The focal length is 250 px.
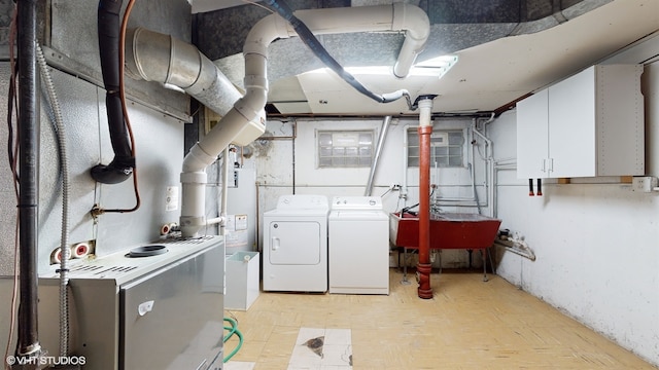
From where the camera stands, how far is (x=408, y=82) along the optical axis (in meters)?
2.41

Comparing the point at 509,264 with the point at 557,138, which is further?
the point at 509,264

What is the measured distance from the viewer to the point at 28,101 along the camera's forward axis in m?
0.70

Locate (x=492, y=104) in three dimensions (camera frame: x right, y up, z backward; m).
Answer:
(1.99, 0.99, -3.10)

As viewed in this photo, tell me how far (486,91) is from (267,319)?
10.4ft

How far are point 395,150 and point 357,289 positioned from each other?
2.00m

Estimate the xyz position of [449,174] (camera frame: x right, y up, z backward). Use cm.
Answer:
(176, 16, -372)

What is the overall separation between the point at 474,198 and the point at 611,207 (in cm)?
168

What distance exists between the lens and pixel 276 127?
3.77 metres

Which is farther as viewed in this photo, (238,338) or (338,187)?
(338,187)

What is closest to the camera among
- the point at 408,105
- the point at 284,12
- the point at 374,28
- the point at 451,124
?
the point at 284,12

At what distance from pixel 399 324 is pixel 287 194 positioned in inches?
87.2

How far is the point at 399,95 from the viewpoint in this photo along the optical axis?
2.36 m

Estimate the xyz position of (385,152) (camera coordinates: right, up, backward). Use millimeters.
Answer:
(825, 477, -3725)

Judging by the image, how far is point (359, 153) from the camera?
3.79 m

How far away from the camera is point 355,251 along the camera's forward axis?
9.50 feet

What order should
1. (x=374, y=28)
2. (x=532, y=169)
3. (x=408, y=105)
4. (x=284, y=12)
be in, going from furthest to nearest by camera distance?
(x=408, y=105), (x=532, y=169), (x=374, y=28), (x=284, y=12)

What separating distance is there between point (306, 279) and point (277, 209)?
0.98 meters

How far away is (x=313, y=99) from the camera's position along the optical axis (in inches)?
114

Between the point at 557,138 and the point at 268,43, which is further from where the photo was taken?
the point at 557,138

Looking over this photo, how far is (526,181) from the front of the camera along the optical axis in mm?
3000

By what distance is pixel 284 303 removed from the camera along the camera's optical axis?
2.66m

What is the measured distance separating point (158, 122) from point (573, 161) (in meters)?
2.96
